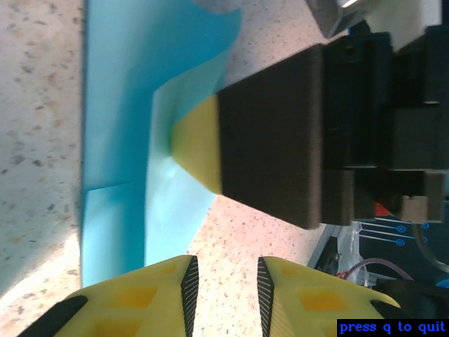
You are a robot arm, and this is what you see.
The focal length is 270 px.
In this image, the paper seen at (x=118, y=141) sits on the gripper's left.
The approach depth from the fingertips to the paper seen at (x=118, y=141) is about 4cm.
